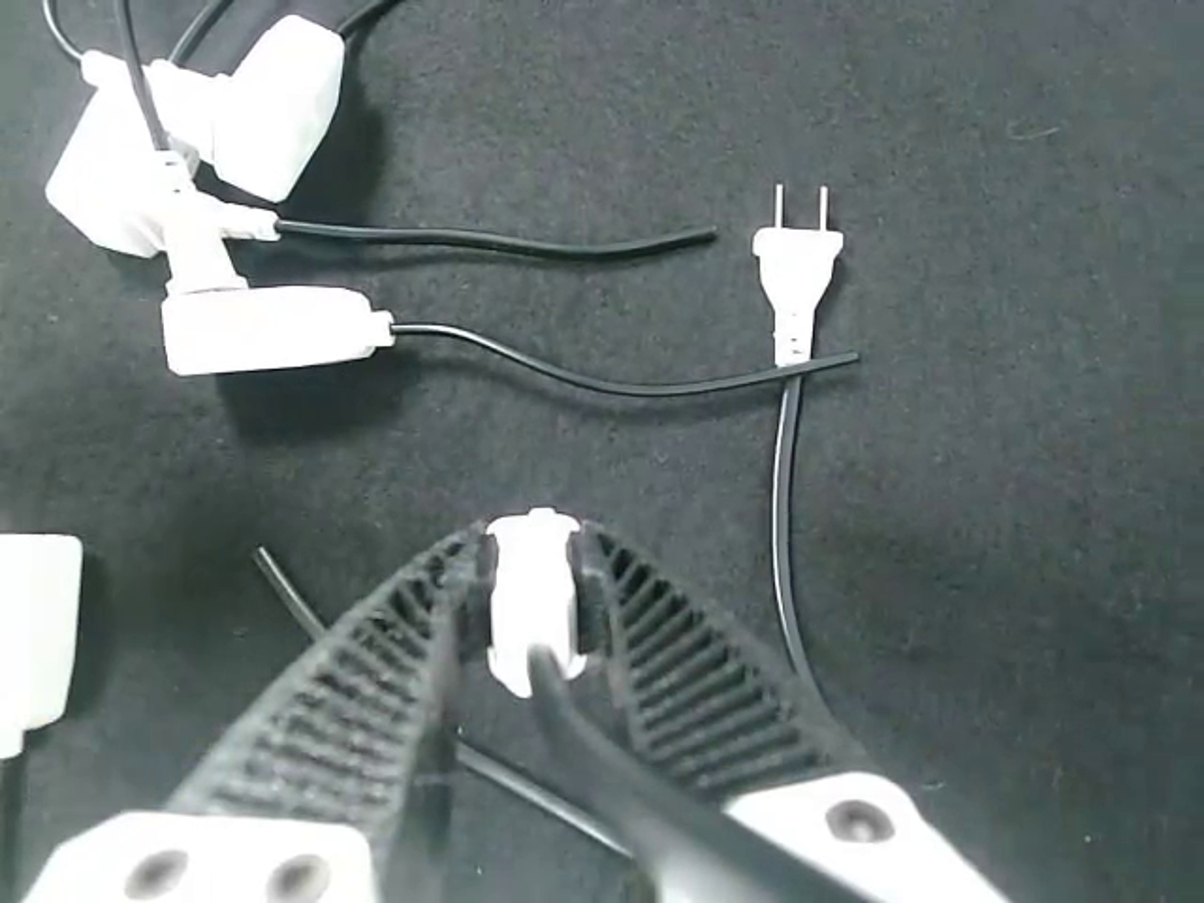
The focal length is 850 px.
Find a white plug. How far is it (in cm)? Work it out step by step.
Location: (533, 631)
Endpoints: (489, 605), (575, 601)
Span in pixels = sqrt((575 - 489)^2 + (605 - 601)^2) = 86 px
Physical span: about 1.2 cm
Distance from the camera = focal length * physical span / span in pixels = 850 * 1.2 / 86 = 11.9 cm
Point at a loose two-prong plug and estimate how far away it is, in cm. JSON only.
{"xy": [794, 264], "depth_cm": 24.3}
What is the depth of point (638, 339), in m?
0.24
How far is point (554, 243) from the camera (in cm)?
25.4
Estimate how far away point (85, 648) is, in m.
0.23
